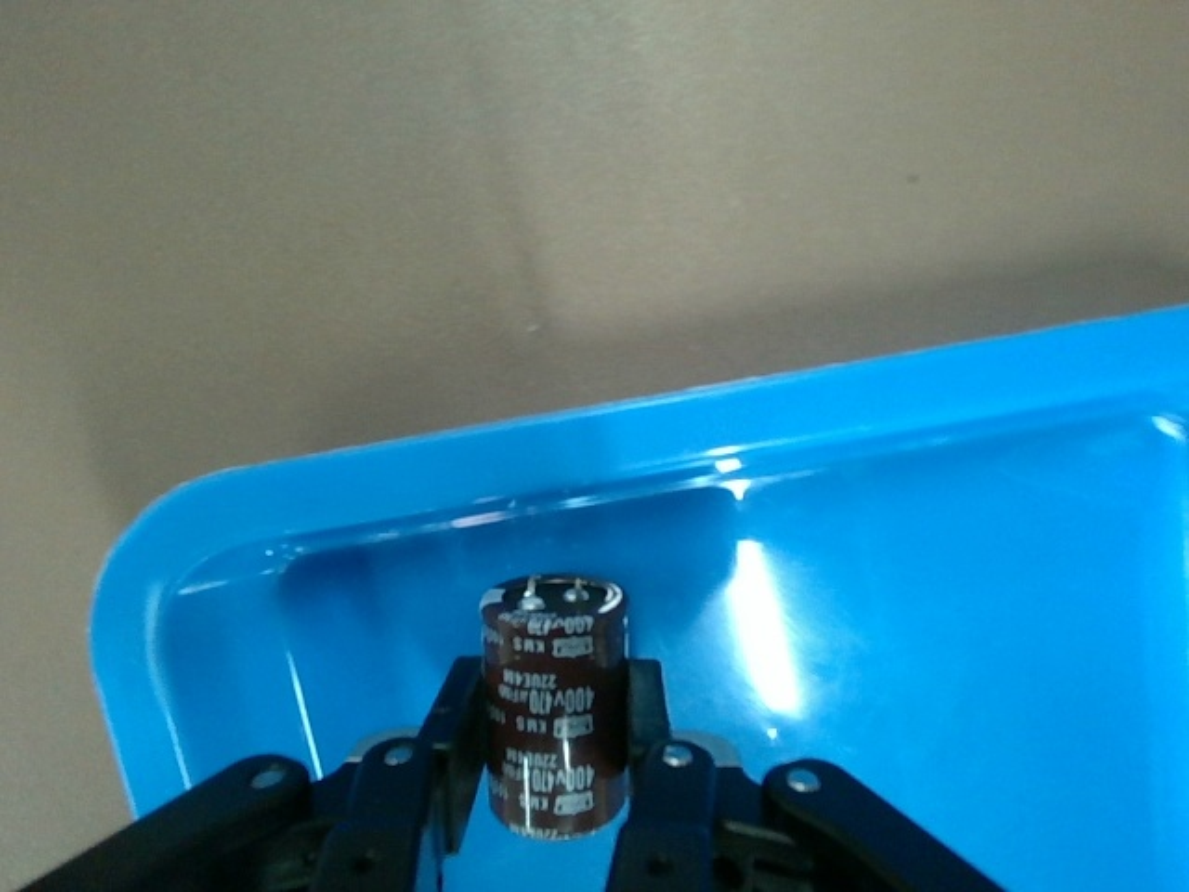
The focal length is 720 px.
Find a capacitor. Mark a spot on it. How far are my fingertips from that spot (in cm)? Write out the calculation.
Where the fingertips would meet: at (555, 726), depth: about 16.4 cm
Capacitor: at (552, 703), depth: about 13.3 cm
Ahead = object depth - fingertip depth = 13.3 - 16.4 = -3.1 cm
Right of the fingertips: about 0.2 cm
Down from the fingertips: about -1.6 cm
Total distance = sqrt(ahead^2 + right^2 + down^2) = sqrt((-3.1)^2 + 0.2^2 + (-1.6)^2) = 3.5 cm
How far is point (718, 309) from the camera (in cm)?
16.1
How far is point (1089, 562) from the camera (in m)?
0.170
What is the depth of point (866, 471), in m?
0.165
